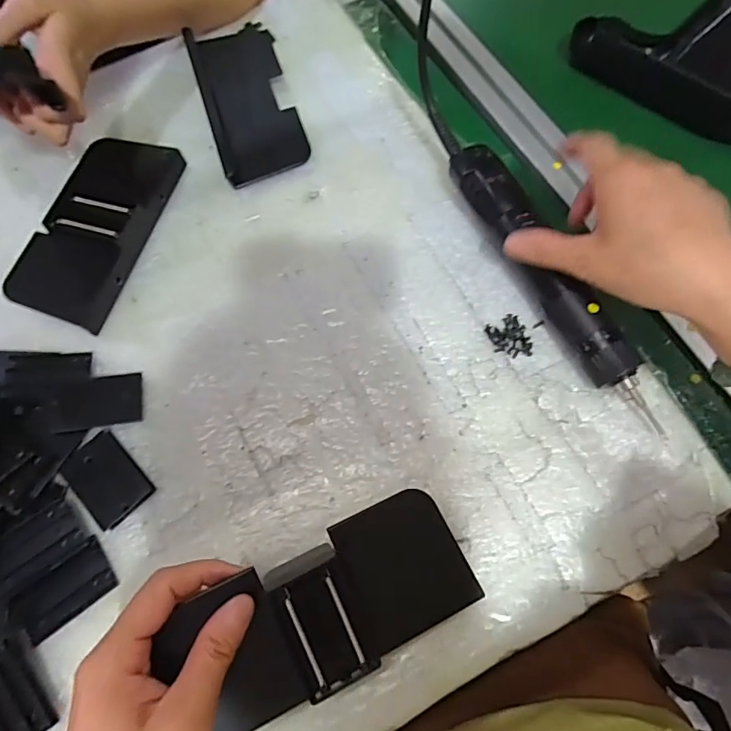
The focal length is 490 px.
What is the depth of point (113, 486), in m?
0.310
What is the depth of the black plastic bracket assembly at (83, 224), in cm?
37.8
